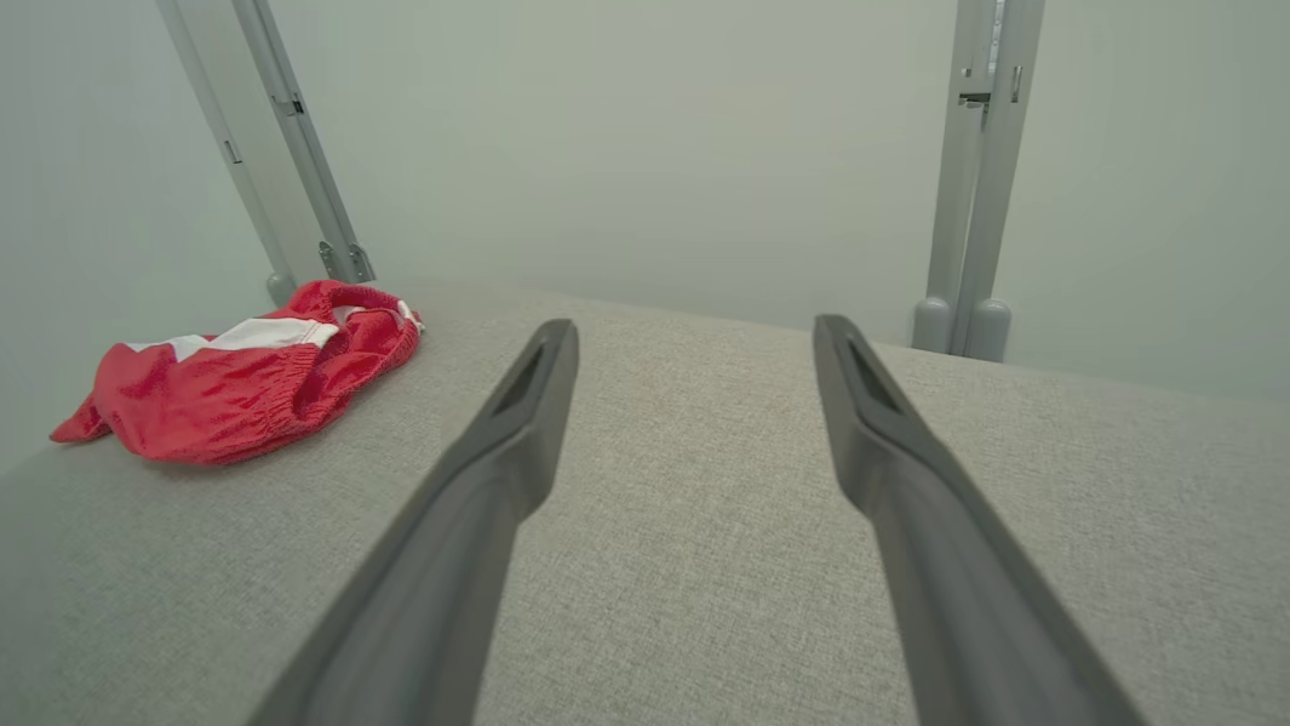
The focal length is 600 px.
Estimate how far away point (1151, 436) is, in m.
0.319
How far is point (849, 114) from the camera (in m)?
0.621
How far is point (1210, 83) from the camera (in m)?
0.472
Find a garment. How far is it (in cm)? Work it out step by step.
Position in the image: (213, 400)
Opposite edges: (57, 441), (422, 325)
Size in pixels = sqrt((422 - 57)^2 + (441 - 325)^2) = 383 px
Physical size: about 26.8 cm
Depth = focal length * physical size / size in pixels = 600 * 26.8 / 383 = 42.0 cm
